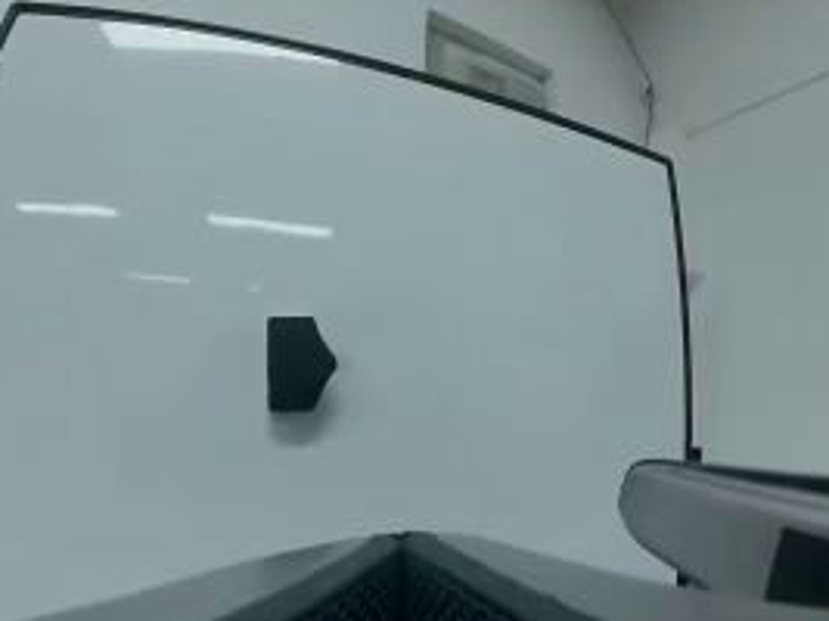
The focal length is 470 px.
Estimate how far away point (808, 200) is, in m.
1.078
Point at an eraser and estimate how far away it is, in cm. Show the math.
Location: (299, 361)
Edges: (302, 318), (302, 411)
Apparent span = 411 - 318 = 93 px
Real span ≈ 10.7 cm
Distance = focal length * real span / apparent span = 470 * 10.7 / 93 = 54.1 cm
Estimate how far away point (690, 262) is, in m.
1.354
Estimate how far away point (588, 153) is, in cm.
80.7
